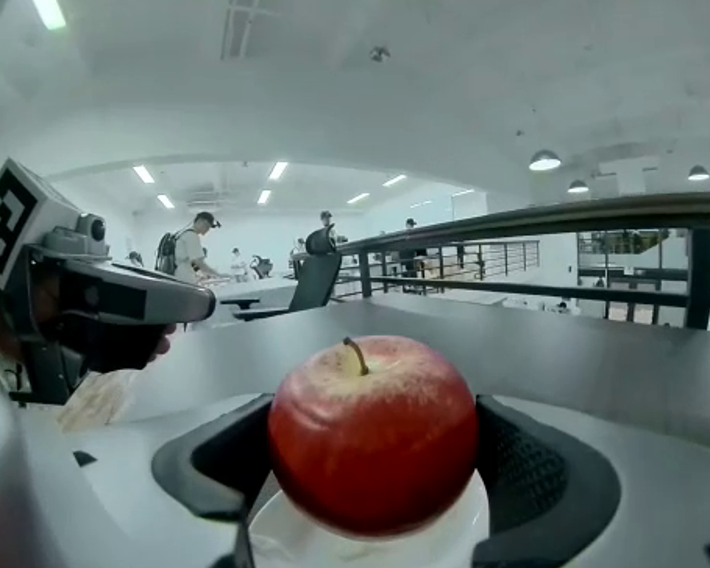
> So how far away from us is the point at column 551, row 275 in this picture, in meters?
It's 5.48 m away.
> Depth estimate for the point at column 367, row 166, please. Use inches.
Approximately 125 in.
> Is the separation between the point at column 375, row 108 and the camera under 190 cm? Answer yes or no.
No
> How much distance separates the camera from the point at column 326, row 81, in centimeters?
The depth is 254 cm.
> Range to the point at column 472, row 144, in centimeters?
Its depth is about 376 cm.
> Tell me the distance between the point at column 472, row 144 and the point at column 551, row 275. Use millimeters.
That's roughly 4583 mm.
